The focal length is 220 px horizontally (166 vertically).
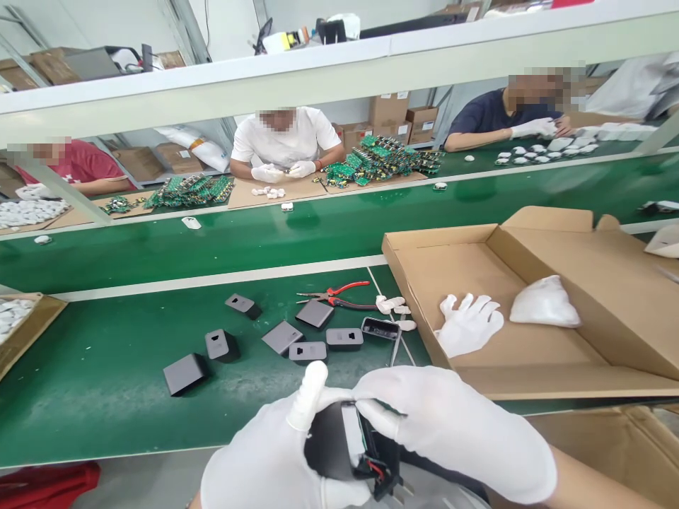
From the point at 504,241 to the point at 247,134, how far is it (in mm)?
1088

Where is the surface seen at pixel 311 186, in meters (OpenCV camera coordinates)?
(-0.117, -0.361, 0.897)

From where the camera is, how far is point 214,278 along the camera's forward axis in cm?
53.4

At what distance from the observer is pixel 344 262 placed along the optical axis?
1.893 feet

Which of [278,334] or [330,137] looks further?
[330,137]

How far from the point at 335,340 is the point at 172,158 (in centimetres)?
341.3

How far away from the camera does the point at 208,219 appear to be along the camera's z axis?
0.937 metres

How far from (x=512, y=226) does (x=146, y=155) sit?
3.349 m

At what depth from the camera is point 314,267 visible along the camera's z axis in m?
0.572

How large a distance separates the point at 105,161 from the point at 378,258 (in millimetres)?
1428

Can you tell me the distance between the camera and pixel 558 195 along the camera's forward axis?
1640mm

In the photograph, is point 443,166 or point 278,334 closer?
point 278,334

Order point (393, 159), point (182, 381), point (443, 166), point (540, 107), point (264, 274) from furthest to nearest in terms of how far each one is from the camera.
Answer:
point (540, 107) → point (443, 166) → point (393, 159) → point (264, 274) → point (182, 381)

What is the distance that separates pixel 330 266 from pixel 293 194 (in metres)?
0.481

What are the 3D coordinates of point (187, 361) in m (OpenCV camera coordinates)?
(-0.256, 0.238, 0.341)

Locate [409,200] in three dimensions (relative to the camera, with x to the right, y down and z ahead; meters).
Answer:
(0.311, -0.332, 1.102)

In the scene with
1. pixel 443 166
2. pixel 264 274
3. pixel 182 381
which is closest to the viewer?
pixel 182 381

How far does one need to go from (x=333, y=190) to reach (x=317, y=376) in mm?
817

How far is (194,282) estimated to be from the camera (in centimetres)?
52.4

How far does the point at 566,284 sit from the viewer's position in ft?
1.437

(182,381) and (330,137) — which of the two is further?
(330,137)

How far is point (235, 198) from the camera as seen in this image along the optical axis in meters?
0.847

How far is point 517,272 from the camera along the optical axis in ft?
1.740
